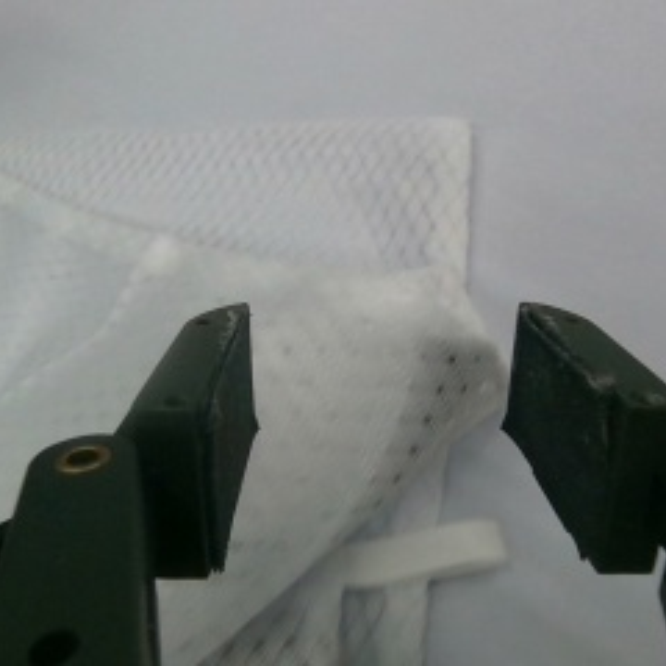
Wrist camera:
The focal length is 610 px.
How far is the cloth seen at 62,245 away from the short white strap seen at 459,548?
17.8 cm

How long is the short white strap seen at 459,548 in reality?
4.0 cm

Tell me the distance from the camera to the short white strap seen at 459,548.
14.9 cm

